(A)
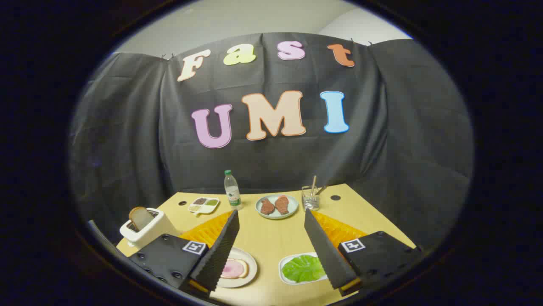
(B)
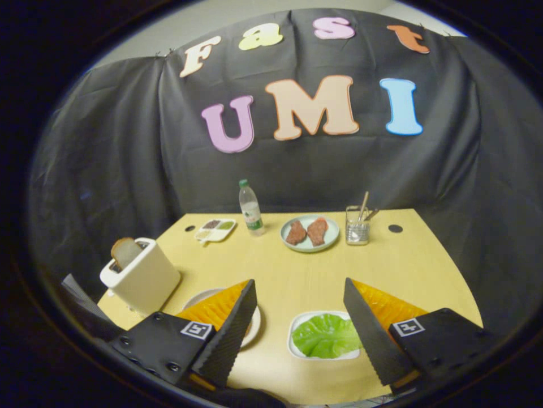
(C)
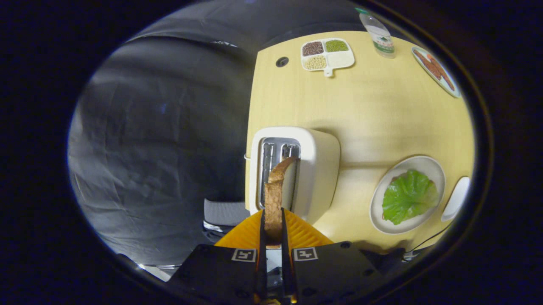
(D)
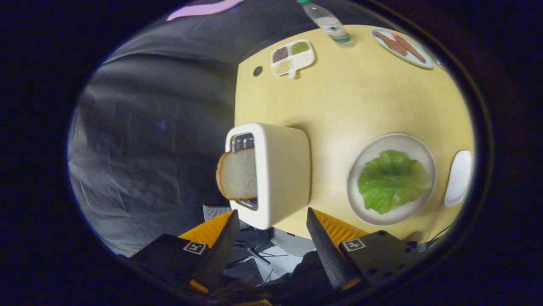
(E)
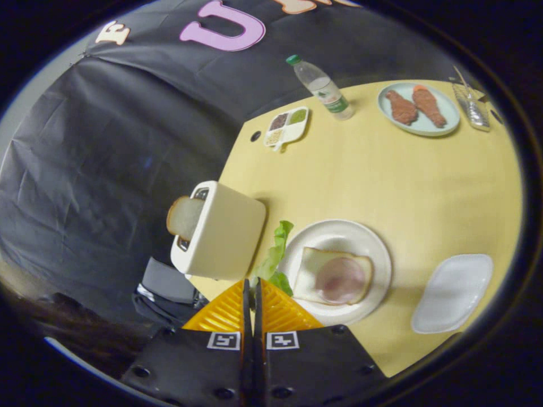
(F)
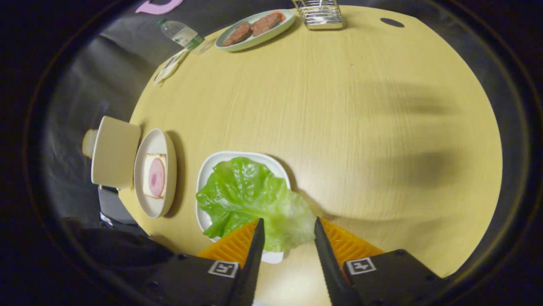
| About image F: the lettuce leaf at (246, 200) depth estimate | 181 mm. |
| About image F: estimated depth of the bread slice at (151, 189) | 282 mm. |
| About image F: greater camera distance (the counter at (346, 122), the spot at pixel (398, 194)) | The counter at (346, 122). |
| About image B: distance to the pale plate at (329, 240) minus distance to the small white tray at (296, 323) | 260 mm. |
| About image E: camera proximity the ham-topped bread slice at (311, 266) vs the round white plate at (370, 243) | The round white plate. |
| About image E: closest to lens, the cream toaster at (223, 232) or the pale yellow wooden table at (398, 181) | The pale yellow wooden table. |
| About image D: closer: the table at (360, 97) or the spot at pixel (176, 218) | The table at (360, 97). |
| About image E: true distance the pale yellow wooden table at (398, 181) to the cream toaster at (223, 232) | 356 mm. |
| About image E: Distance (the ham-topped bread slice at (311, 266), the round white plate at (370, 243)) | 113 mm. |
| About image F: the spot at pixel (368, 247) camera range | 78 mm. |
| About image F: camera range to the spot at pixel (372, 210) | 140 mm. |
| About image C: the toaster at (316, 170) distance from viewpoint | 182 mm. |
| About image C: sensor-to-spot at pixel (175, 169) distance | 526 mm. |
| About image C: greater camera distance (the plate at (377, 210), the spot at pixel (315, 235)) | The plate at (377, 210). |
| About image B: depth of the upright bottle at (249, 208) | 639 mm. |
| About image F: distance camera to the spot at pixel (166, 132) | 328 mm. |
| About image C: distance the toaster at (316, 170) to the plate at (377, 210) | 219 mm. |
